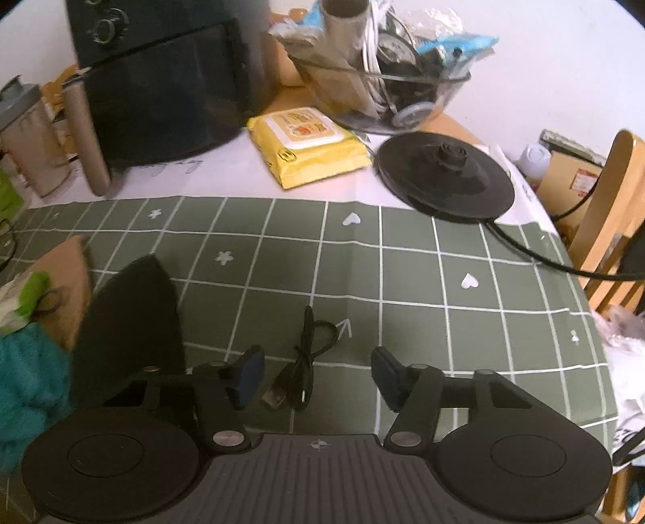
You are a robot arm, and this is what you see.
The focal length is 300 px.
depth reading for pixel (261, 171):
30 cm
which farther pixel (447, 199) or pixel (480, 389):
pixel (447, 199)
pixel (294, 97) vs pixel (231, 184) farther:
pixel (294, 97)
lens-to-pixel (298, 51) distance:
23 cm
